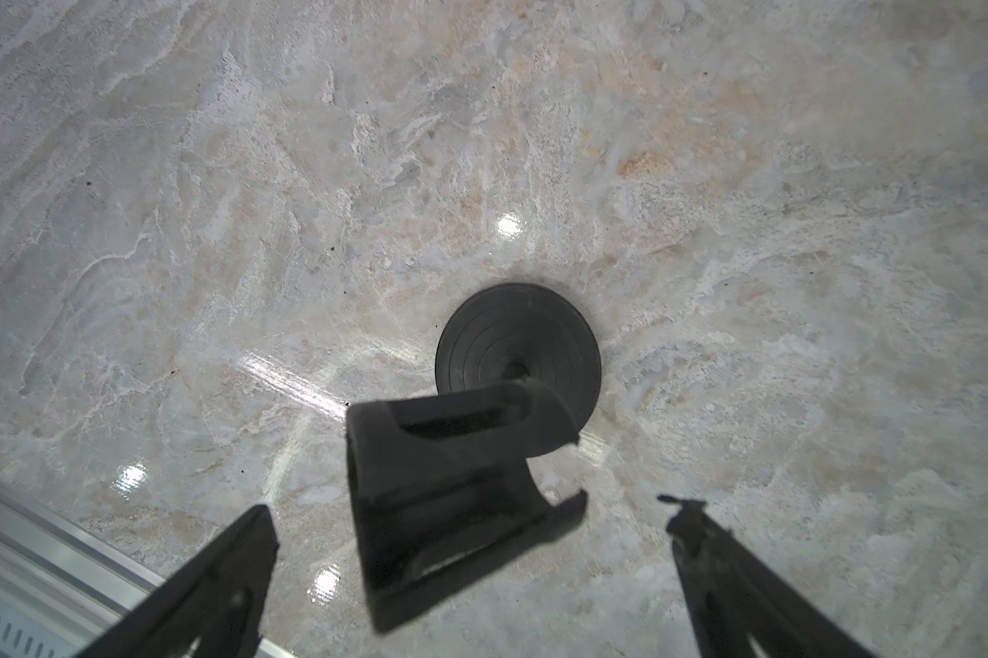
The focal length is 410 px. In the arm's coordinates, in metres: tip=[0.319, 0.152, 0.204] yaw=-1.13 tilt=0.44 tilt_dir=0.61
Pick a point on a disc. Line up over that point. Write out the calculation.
Disc: at (515, 332)
Spot straight below the gripper: (504, 363)
Gap right in the image ≈ 0.007 m
Gap up in the image ≈ 0.020 m
Image right, in the arm's axes = (cos(yaw), sin(yaw)) = (cos(-1.13), sin(-1.13)) = (0.427, -0.904)
Image up, in the arm's axes = (-sin(yaw), cos(yaw)) = (0.904, 0.427)
Move = gap right * image right + gap up * image up = 0.007 * (0.427, -0.904) + 0.020 * (0.904, 0.427) = (0.021, 0.002) m
New position = tip + move = (0.319, 0.152) + (0.021, 0.002) = (0.340, 0.154) m
Length of the move = sqrt(0.021^2 + 0.002^2) = 0.021 m
Lined up before moving (within 0.02 m)? 0.021 >= 0.02, so no
